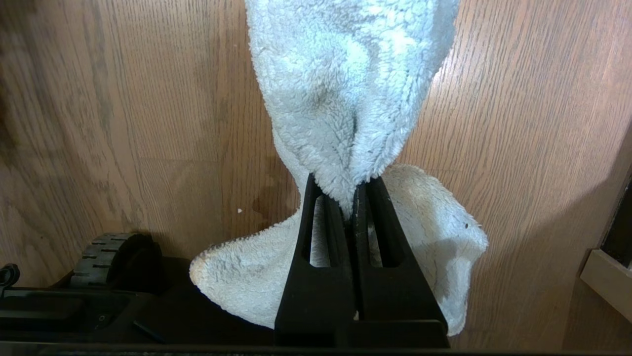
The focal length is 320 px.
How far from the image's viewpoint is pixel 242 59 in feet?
1.43

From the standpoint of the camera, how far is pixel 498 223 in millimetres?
509

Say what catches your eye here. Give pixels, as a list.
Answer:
- pale mint-blue cloth (345,99)

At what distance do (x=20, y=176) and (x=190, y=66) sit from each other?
1.177ft

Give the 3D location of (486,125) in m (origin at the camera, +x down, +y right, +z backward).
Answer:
(-0.085, 0.242, -0.448)

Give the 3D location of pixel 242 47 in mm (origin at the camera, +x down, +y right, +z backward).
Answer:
(-186, -99, -429)

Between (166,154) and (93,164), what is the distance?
0.13 metres

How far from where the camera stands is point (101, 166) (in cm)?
51.3

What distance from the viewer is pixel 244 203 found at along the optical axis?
20.53 inches

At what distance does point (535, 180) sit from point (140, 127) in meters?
0.61

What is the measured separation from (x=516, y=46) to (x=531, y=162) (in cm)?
16.9

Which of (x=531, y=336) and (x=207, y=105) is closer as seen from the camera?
(x=207, y=105)

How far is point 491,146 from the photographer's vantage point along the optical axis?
0.46m

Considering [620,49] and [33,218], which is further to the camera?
[33,218]

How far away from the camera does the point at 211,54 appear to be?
0.43 metres

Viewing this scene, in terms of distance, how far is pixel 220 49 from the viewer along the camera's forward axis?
432 mm

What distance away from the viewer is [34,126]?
19.46 inches
